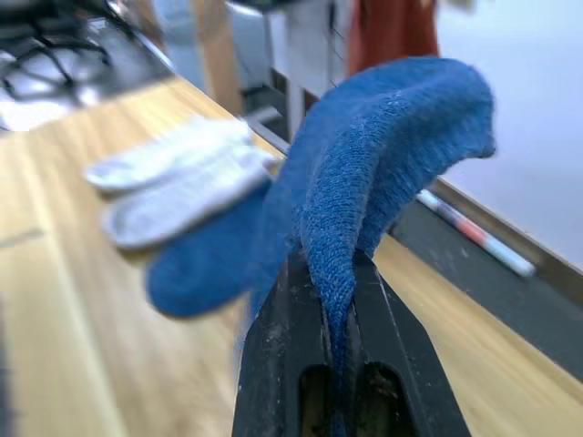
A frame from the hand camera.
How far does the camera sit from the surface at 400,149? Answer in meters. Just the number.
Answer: 0.095
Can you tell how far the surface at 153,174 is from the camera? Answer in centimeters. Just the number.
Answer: 39.2
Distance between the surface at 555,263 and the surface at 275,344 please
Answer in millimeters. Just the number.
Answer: 1231
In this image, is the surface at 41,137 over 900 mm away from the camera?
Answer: no
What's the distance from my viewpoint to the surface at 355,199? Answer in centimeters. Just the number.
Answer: 8.2
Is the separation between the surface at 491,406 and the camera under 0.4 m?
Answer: yes
